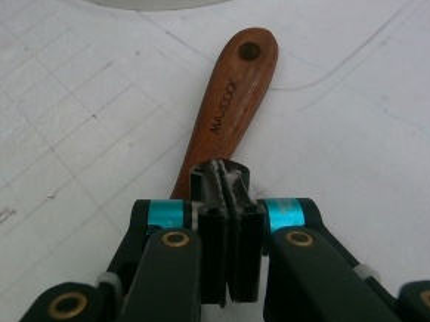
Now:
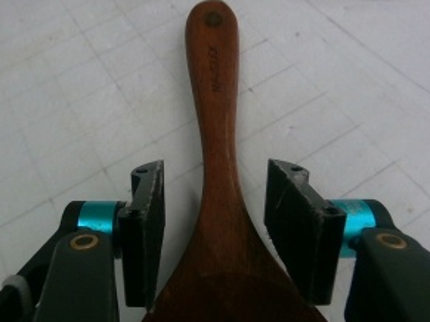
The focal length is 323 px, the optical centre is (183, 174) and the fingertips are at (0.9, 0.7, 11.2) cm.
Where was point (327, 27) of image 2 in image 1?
[165, 40]
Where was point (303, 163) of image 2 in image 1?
[141, 178]
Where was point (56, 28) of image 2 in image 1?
out of view
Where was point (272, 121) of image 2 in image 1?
[113, 143]
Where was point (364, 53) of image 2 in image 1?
[198, 60]
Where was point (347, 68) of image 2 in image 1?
[182, 77]
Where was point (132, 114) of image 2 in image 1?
out of view
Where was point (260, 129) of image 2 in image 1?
[102, 152]
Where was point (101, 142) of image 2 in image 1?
out of view
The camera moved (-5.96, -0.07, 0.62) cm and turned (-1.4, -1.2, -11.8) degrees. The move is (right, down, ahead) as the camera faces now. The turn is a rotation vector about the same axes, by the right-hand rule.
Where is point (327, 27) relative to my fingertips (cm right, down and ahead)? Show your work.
In image 1: (165, 40)
Lens distortion: small
Without the rotation = (165, 40) rotated by (1.4, 1.2, 11.8) degrees = (200, 31)
Disparity in x = 200 − 327 = -127 px
Pixels from centre = 200 − 183 = 17 px
Depth = (focal length × move right − pixels from centre × move ahead) / disparity = (323 × (-5.96) − 17 × 0.62) / (-127) = (-1925.08 − 10.54) / (-127) = -1935.62 / (-127) = 15.2 cm
Right of the camera ≈ 6.9 cm
Down from the camera ≈ -7.1 cm
From the fingertips = (right, down, depth) − fingertips = (6.9, -7.1, 15.2) − (0.9, 0.7, 11.2) = (6.0, -7.8, 4.0) cm
Is that point where the fingertips would close? no
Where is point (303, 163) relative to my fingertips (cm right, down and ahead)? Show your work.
In image 1: (141, 178)
Lens distortion: small
Without the rotation = (141, 178) rotated by (1.4, 1.2, 11.8) degrees = (149, 162)
Disparity in x = 149 − 303 = -154 px
Pixels from centre = 149 − 183 = -34 px
Depth = (focal length × move right − pixels from centre × move ahead) / disparity = (323 × (-5.96) − (-34) × 0.62) / (-154) = (-1925.08 − (-21.08)) / (-154) = -1904 / (-154) = 12.4 cm
Right of the camera = (x − centre x) × depth / focal length = (303 − 183) × 12.4 / 323 = 4.6 cm
Down from the camera = (y − centre y) × depth / focal length = (163 − 174) × 12.4 / 323 = -0.4 cm
From the fingertips = (right, down, depth) − fingertips = (4.6, -0.4, 12.4) − (0.9, 0.7, 11.2) = (3.7, -1.1, 1.2) cm
Is that point where the fingertips would close? maybe
